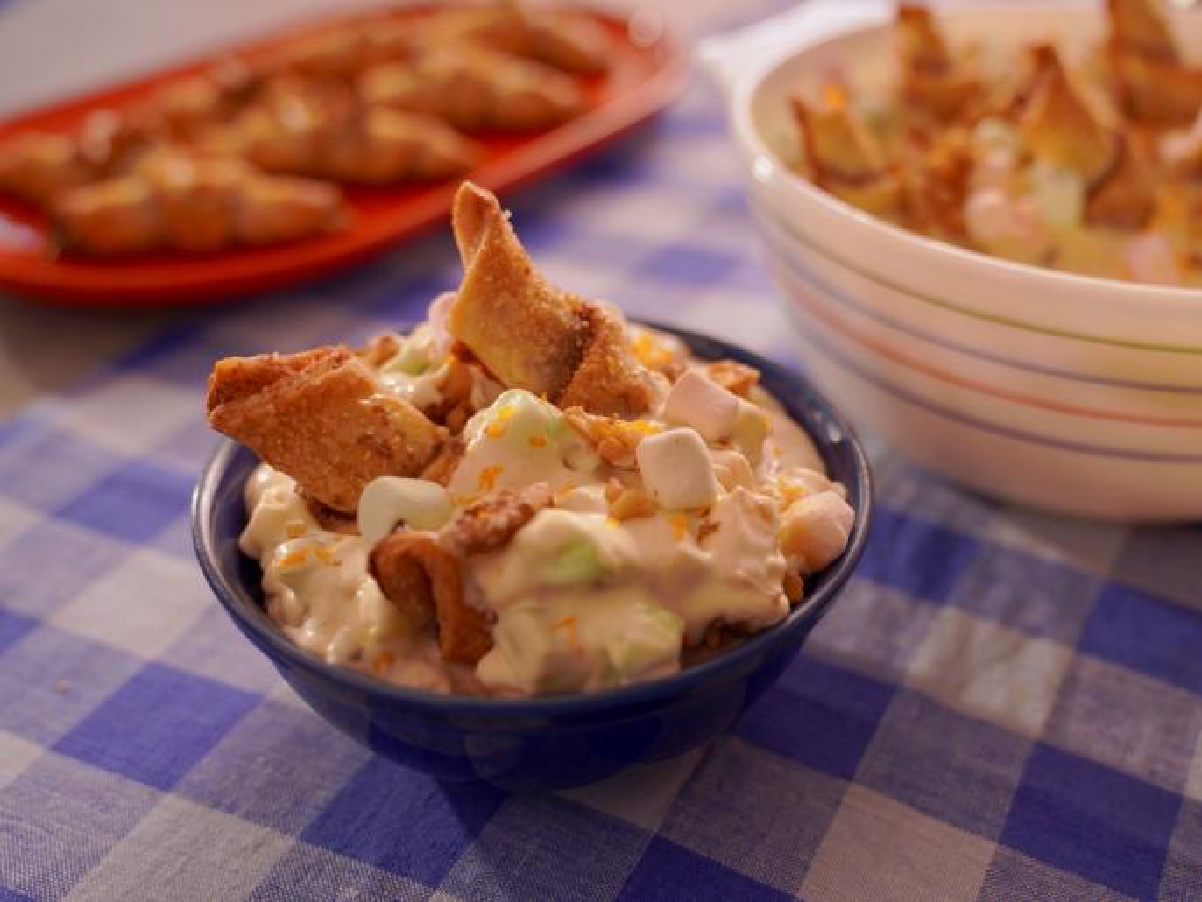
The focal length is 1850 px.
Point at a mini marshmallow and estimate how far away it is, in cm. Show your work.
Location: (402, 507)
Edges: (360, 512), (449, 498)
Apparent span = √((449 - 360)² + (512 - 498)²) = 90 px
True span ≈ 1.7 cm
Depth = focal length · true span / apparent span = 1850 · 1.7 / 90 = 34.9 cm
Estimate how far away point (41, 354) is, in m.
0.546
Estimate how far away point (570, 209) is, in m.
0.636
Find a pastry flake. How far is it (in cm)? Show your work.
Location: (321, 421)
Edges: (209, 382), (430, 459)
Apparent span = √((430 - 209)² + (459 - 382)²) = 234 px
True span ≈ 4.5 cm
Depth = focal length · true span / apparent span = 1850 · 4.5 / 234 = 35.6 cm
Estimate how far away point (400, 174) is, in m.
0.628
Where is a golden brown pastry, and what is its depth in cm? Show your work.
Location: (193, 209)
Edges: (53, 212), (340, 202)
Apparent span = √((340 - 53)² + (212 - 202)²) = 287 px
True span ≈ 9.0 cm
Depth = focal length · true span / apparent span = 1850 · 9.0 / 287 = 58.0 cm
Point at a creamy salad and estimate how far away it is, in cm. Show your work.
Location: (524, 491)
Edges: (214, 422), (850, 522)
Apparent span = √((850 - 214)² + (522 - 422)²) = 644 px
True span ≈ 12.2 cm
Depth = focal length · true span / apparent span = 1850 · 12.2 / 644 = 35.0 cm
